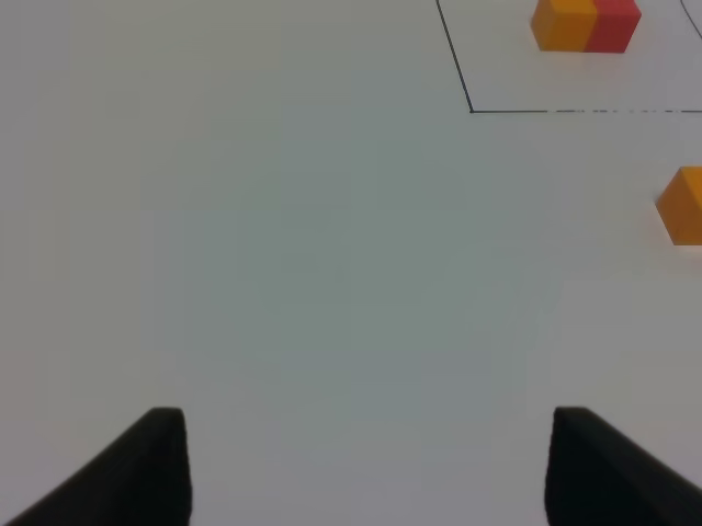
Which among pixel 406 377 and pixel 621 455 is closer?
pixel 621 455

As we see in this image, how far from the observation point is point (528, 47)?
0.496 meters

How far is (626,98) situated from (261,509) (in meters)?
0.369

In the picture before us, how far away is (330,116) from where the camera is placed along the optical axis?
0.432 meters

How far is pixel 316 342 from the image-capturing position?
0.328 meters

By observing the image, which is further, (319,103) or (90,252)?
(319,103)

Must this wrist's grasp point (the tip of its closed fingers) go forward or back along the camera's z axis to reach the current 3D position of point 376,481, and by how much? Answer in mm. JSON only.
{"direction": "forward", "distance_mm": 165}

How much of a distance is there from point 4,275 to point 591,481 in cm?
31.7

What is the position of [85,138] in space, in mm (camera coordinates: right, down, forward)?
(-163, -77, 401)

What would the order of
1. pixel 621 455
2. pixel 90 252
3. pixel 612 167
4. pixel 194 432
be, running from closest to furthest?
1. pixel 621 455
2. pixel 194 432
3. pixel 90 252
4. pixel 612 167

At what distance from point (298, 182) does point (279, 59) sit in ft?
0.382

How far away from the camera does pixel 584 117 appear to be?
1.481 feet

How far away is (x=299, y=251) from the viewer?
36.3 cm

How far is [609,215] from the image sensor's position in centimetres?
39.9

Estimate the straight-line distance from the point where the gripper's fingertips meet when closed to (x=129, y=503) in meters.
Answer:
0.046

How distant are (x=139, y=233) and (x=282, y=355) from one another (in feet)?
0.357

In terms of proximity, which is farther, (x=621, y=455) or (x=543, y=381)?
(x=543, y=381)

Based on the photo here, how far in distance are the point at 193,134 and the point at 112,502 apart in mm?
350

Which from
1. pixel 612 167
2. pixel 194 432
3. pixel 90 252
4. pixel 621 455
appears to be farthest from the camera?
pixel 612 167

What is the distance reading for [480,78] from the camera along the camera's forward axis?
0.469m

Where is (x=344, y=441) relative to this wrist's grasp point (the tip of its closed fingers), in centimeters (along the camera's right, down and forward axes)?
(-0.9, 4.8, 17.5)

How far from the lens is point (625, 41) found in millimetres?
495

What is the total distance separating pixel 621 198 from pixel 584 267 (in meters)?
0.065

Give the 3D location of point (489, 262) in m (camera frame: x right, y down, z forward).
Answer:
(0.073, -0.003, 0.368)

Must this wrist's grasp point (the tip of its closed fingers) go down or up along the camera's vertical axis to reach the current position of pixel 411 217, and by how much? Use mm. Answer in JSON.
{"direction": "up", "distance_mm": 59}

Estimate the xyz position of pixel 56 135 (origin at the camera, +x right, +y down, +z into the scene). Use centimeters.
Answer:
(-17.9, -7.9, 40.1)

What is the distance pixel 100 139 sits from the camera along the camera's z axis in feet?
1.318
